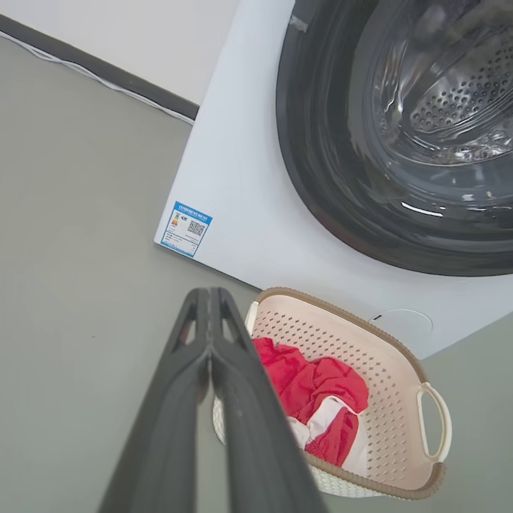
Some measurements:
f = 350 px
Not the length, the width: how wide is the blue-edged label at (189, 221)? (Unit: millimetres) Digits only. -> 68
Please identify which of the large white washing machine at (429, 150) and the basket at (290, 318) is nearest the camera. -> large white washing machine
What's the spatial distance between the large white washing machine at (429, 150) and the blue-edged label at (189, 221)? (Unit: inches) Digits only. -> 14.8
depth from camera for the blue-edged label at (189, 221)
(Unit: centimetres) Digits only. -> 62.0
